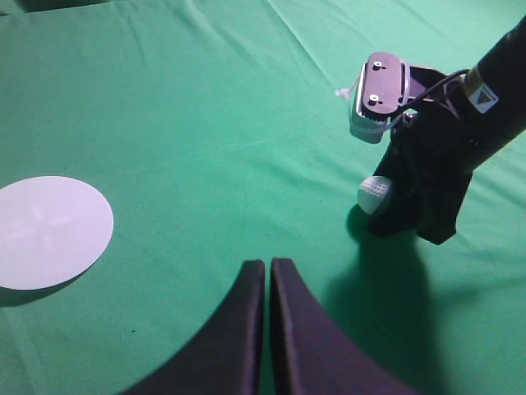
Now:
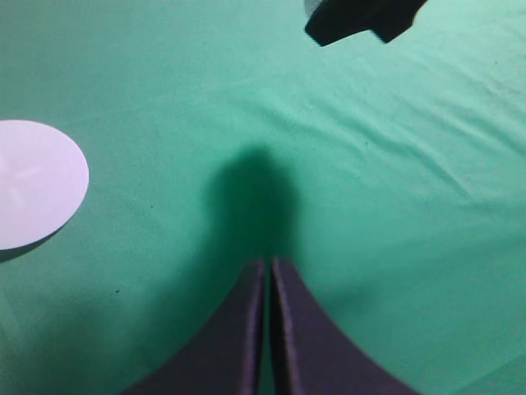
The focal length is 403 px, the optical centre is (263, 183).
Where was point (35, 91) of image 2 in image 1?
[71, 153]
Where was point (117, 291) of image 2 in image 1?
[133, 331]
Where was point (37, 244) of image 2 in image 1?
[62, 286]
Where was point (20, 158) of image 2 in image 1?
[54, 209]
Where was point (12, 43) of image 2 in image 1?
[54, 113]
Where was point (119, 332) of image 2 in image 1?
[133, 370]
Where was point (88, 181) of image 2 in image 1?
[112, 229]
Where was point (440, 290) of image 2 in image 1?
[448, 335]
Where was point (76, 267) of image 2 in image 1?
[96, 307]
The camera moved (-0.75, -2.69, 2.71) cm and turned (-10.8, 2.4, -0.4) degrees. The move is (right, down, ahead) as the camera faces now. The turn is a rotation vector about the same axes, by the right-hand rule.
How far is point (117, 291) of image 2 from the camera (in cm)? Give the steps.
In image 1: (133, 331)
Lens distortion: small
Without the rotation = (133, 331) rotated by (10.8, -2.4, 0.4) degrees = (120, 250)
Parallax in y = 250 − 291 = -41 px
Pixels from centre = 250 − 183 = 67 px
Depth = (focal length × move down − pixels from centre × move ahead) / parallax = (403 × (-2.69) − 67 × 2.71) / (-41) = (-1084.07 − 181.57) / (-41) = -1265.64 / (-41) = 30.9 cm
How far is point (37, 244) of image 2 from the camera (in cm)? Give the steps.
In image 1: (62, 286)
Lens distortion: small
Without the rotation = (62, 286) rotated by (10.8, -2.4, 0.4) degrees = (46, 208)
Parallax in y = 208 − 244 = -36 px
Pixels from centre = 208 − 183 = 25 px
Depth = (focal length × move down − pixels from centre × move ahead) / parallax = (403 × (-2.69) − 25 × 2.71) / (-36) = (-1084.07 − 67.75) / (-36) = -1151.82 / (-36) = 32.0 cm
